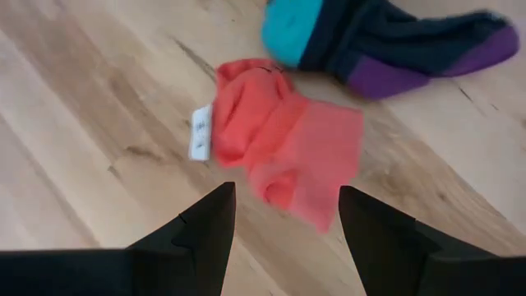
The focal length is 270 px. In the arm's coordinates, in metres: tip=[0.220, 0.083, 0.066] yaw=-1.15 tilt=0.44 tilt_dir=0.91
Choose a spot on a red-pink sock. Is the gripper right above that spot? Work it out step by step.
Red-pink sock: at (283, 143)
Going straight down, the gripper lands at: (296, 187)
Offset right in the picture ≈ -0.006 m
Offset up in the picture ≈ 0.023 m
Picture right, in the arm's axes = (cos(yaw), sin(yaw)) = (cos(-1.15), sin(-1.15)) = (0.408, -0.913)
Picture up, in the arm's axes = (-sin(yaw), cos(yaw)) = (0.913, 0.408)
Move = offset right × picture right + offset up × picture up = -0.006 × (0.408, -0.913) + 0.023 × (0.913, 0.408) = (0.019, 0.015) m
New position = tip + move = (0.220, 0.083) + (0.019, 0.015) = (0.239, 0.098) m
Distance to move = √(0.019² + 0.015²) = 0.024 m
Lined up (within 0.02 m)? 0.024 ≥ 0.02, so no
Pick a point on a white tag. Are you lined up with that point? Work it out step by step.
White tag: at (199, 132)
Going straight down, the gripper lands at: (296, 187)
Offset right in the picture ≈ -0.067 m
Offset up in the picture ≈ 0.031 m
Picture right, in the arm's axes = (cos(yaw), sin(yaw)) = (cos(-1.15), sin(-1.15)) = (0.408, -0.913)
Picture up, in the arm's axes = (-sin(yaw), cos(yaw)) = (0.913, 0.408)
Move = offset right × picture right + offset up × picture up = -0.067 × (0.408, -0.913) + 0.031 × (0.913, 0.408) = (0.001, 0.074) m
New position = tip + move = (0.220, 0.083) + (0.001, 0.074) = (0.221, 0.157) m
Distance to move = √(0.001² + 0.074²) = 0.074 m
Lined up (within 0.02 m)? 0.074 ≥ 0.02, so no
